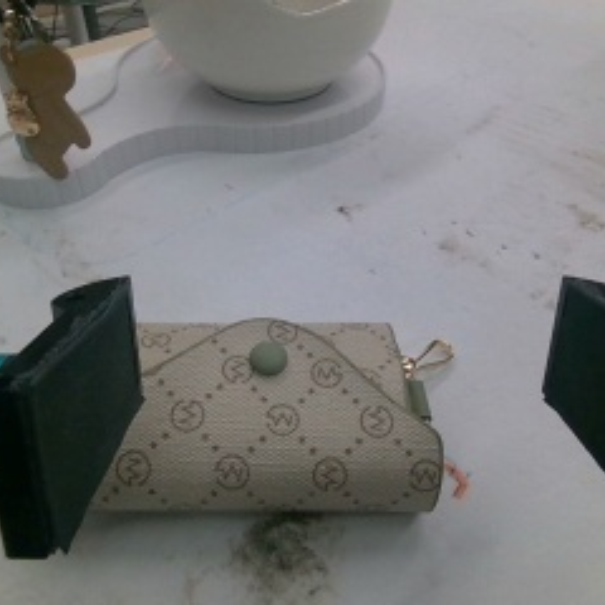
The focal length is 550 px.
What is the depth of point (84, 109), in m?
0.300
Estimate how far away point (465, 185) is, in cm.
28.2
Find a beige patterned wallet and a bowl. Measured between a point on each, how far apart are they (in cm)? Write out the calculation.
Beige patterned wallet: at (281, 422), depth ≈ 14.2 cm
Bowl: at (265, 49), depth ≈ 26.8 cm
Difference across the image ≈ 15.6 cm
Depth difference = 26.8 − 14.2 = 12.6 cm
Total distance = √(difference across the image² + depth difference²) = √(15.6² + 12.6²) = 20.1 cm
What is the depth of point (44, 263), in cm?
22.8
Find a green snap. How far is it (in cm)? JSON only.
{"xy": [265, 354], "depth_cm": 15.2}
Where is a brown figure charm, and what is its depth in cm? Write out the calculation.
Location: (44, 119)
Opposite edges: (30, 43), (60, 176)
Size in pixels = √((60 − 30)² + (176 − 43)²) = 136 px
Physical size ≈ 5.5 cm
Distance = focal length × physical size / size in pixels = 550 × 5.5 / 136 = 22.2 cm
